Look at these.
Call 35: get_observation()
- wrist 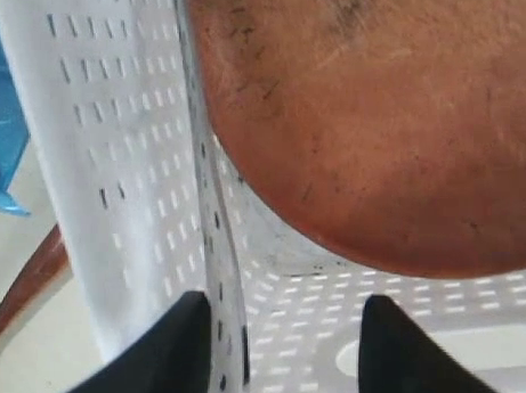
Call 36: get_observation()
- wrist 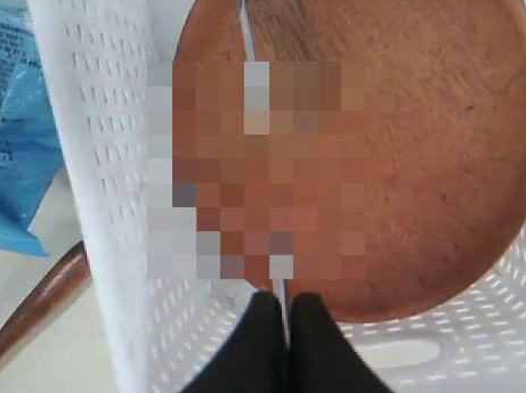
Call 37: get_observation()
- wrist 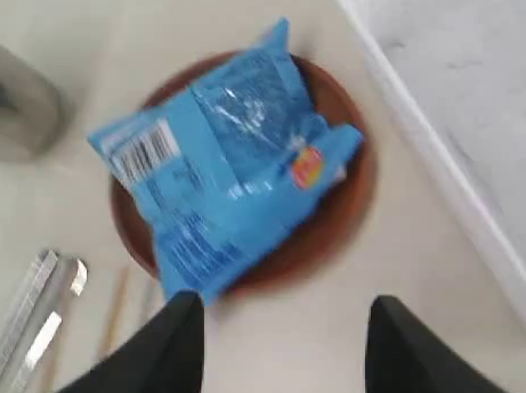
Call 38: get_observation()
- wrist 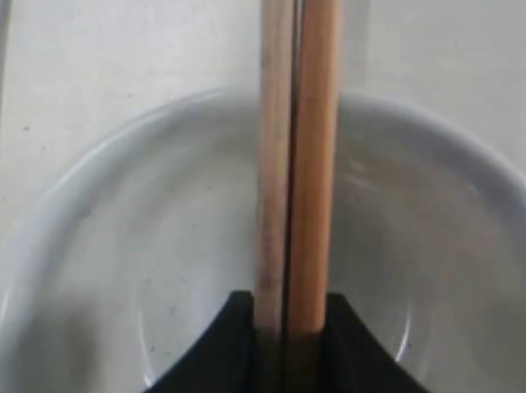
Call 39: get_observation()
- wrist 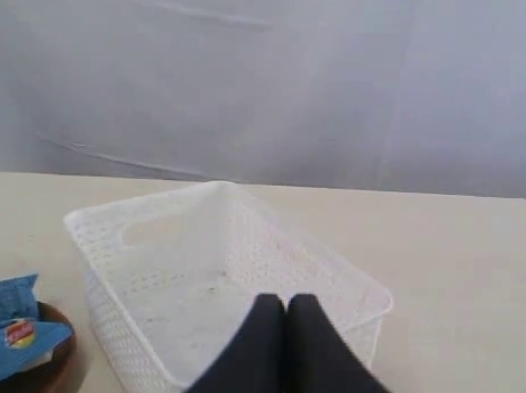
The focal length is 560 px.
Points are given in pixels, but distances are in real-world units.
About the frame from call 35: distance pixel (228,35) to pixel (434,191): 3.2 in
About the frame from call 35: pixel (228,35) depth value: 7.0 in
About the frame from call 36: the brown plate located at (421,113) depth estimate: 7.7 in
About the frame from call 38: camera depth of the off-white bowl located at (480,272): 5.7 in
